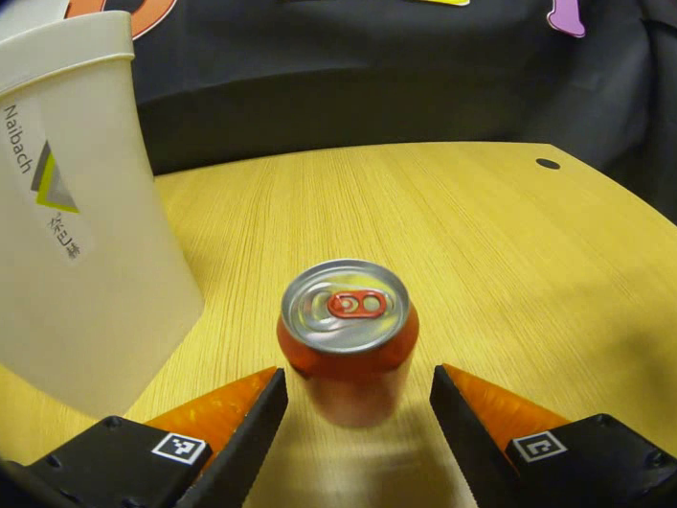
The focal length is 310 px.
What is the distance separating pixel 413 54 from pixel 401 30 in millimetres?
54

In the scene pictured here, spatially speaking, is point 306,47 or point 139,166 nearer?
point 139,166

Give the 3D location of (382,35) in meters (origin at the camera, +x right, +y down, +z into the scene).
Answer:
(0.060, -0.399, 0.371)

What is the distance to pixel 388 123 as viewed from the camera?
0.502m

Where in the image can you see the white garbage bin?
(41, 216)

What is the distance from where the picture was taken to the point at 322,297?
11.9 centimetres

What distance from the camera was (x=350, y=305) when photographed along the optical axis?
11.6 centimetres

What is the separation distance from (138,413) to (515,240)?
16.19 inches

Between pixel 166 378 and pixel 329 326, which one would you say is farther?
pixel 166 378

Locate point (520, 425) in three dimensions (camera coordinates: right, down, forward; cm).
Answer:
(6.3, 7.0, 7.8)

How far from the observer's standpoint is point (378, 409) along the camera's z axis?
0.468 feet

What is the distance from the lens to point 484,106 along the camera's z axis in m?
0.486

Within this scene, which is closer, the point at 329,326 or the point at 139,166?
the point at 329,326

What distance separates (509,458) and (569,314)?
221mm

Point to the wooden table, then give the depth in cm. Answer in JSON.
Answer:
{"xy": [521, 263], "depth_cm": 27.4}

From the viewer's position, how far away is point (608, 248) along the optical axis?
271 mm

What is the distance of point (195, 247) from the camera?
333 mm

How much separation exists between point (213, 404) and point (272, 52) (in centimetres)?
50.2

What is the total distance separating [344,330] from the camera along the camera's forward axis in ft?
0.354

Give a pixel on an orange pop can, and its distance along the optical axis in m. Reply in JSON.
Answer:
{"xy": [348, 334], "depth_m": 0.107}
